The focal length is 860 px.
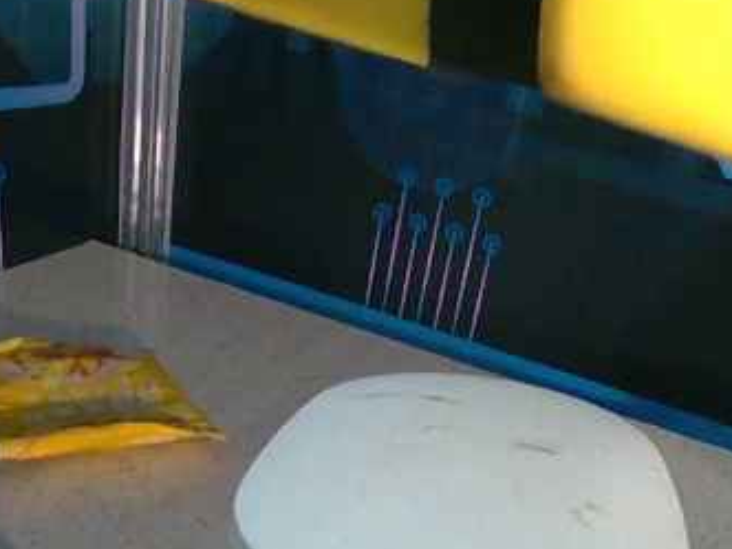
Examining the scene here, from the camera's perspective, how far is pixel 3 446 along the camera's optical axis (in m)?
0.49

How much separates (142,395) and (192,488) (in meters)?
0.09

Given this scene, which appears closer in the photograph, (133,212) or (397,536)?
(397,536)

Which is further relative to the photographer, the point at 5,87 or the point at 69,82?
the point at 69,82

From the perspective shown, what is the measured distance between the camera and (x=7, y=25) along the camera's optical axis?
0.73 m

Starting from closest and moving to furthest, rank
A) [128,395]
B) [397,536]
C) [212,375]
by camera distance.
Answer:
[397,536] < [128,395] < [212,375]

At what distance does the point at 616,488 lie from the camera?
0.07 m

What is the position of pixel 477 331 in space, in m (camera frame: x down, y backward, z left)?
(0.054, -0.801, -0.105)

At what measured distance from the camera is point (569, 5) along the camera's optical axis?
7.6 centimetres

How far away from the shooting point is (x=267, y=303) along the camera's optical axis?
79.8cm

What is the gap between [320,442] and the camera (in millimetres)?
79

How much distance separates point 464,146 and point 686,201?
19.7 cm

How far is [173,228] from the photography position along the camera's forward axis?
0.93 meters

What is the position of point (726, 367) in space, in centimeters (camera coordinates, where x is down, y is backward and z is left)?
(7.8, -70.6, -30.8)

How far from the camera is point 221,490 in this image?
1.713 feet

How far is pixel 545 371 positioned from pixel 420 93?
27.2 centimetres

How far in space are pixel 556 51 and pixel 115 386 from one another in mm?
547

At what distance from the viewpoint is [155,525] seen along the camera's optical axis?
0.48 meters

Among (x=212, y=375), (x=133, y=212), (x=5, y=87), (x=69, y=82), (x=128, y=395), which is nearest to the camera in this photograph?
(x=128, y=395)

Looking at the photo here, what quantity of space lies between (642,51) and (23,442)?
491 millimetres

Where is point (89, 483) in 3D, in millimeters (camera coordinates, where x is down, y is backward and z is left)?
(124, -510, 163)

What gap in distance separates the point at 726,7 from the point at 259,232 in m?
0.82

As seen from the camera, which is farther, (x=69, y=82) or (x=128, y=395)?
(x=69, y=82)
